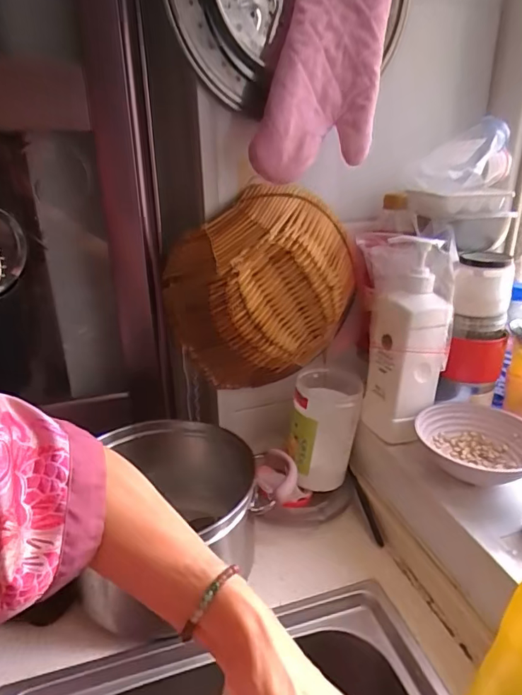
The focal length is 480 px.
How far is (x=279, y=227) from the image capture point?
2.115ft

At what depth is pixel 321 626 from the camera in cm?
58.3

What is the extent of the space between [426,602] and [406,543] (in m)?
0.074

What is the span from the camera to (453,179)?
64.6 cm

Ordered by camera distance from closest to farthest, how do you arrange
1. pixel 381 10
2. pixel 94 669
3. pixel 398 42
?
pixel 94 669 → pixel 381 10 → pixel 398 42

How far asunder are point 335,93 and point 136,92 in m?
0.248

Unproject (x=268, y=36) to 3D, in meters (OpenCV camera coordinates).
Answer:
(0.011, -0.441, 0.675)

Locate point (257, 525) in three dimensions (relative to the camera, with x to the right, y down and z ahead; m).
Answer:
(-0.005, 0.258, 0.690)

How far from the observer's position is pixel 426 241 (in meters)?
0.617

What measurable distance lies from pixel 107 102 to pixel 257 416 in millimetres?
531

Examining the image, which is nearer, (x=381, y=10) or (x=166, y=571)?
(x=166, y=571)

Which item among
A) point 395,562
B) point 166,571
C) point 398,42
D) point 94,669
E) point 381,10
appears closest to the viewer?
point 166,571

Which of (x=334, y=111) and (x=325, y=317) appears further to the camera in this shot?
(x=325, y=317)

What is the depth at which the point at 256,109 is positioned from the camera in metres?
0.695

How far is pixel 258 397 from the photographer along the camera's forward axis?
0.799 meters

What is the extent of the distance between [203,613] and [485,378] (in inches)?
21.21

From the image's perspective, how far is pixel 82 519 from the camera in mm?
302

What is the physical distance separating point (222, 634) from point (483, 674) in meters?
0.261

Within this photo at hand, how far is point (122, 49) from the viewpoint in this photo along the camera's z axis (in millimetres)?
543

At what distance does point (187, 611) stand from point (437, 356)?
0.455 m

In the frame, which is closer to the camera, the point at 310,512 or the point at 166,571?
the point at 166,571

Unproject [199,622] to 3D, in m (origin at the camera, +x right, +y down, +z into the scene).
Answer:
(-0.038, 0.169, 0.293)

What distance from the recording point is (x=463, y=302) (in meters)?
0.643
